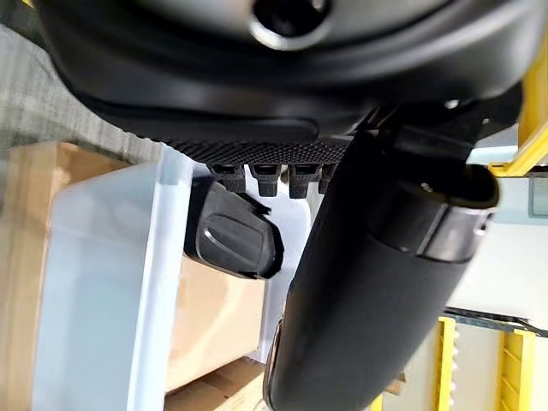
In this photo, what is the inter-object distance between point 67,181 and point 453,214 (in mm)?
554

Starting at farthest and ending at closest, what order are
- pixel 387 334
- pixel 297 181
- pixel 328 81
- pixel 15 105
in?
pixel 15 105, pixel 297 181, pixel 387 334, pixel 328 81

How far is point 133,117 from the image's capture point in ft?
0.203

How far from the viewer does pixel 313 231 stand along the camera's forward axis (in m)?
0.076

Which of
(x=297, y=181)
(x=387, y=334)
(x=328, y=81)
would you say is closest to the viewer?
(x=328, y=81)

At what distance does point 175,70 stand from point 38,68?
77.1 cm

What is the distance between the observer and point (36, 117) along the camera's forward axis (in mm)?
535

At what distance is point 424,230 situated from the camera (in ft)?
0.181

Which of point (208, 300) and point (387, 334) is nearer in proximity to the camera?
point (387, 334)

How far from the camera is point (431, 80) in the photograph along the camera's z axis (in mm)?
49

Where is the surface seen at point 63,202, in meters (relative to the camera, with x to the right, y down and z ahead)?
(-0.343, -0.020, 0.396)

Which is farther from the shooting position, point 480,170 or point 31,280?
point 31,280

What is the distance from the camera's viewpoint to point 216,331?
0.461 metres

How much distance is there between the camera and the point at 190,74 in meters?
0.051

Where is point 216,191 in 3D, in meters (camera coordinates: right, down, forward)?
(-0.120, -0.041, 0.440)

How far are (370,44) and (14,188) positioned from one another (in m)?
0.649

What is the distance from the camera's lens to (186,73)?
51 mm

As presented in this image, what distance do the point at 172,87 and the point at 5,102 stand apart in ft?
2.341

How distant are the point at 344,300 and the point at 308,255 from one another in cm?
1.6

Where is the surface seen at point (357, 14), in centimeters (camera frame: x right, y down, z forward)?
(1.1, -3.1, 4.0)

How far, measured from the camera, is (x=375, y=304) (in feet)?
0.222

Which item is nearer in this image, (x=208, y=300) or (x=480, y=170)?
(x=480, y=170)

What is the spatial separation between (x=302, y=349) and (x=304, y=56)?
7.8cm
